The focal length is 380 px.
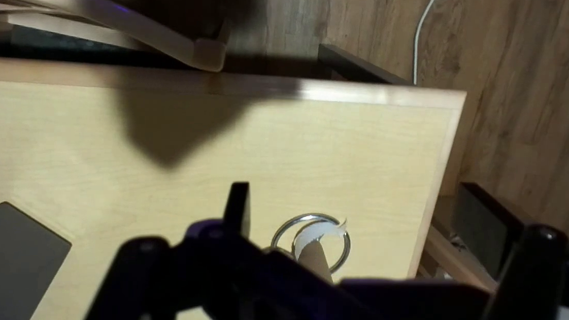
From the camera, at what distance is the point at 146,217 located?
591 millimetres

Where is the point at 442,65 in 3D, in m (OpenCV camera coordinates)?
(0.587, -0.351, 1.411)

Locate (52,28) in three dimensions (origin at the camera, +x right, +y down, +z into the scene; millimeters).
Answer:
(-458, -259, 737)

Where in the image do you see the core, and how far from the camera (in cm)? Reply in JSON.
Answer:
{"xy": [315, 260], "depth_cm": 58.6}

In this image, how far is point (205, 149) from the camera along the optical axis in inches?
22.07

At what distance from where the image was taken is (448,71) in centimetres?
142.3

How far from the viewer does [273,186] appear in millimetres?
596

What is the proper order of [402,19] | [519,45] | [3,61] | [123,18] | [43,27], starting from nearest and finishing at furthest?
[123,18] < [3,61] < [43,27] < [402,19] < [519,45]

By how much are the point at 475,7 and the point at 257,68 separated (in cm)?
80.2

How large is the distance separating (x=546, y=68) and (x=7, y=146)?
1.717 metres

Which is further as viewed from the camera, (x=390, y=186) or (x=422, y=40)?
(x=422, y=40)

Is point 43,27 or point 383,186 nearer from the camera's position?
point 383,186

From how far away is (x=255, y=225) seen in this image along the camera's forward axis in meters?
0.620

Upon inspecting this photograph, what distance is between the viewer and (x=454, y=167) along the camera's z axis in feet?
5.219

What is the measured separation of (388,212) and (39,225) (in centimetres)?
55.1

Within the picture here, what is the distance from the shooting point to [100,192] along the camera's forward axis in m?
0.567

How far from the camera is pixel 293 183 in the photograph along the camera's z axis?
1.963 feet

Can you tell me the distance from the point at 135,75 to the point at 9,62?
16.1 cm
